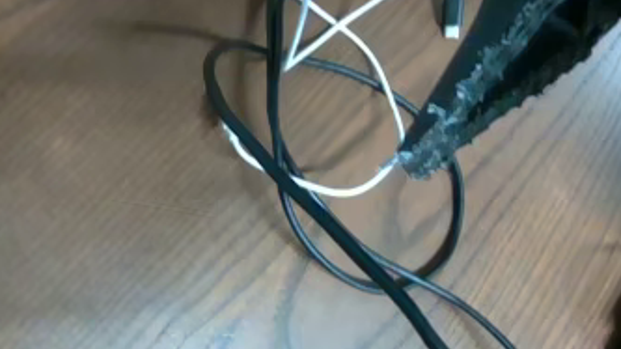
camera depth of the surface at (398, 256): 35.8cm
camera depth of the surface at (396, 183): 36.6cm
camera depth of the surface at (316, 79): 35.4cm
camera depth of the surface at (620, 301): 42.4cm
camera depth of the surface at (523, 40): 13.8cm
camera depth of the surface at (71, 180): 28.6cm
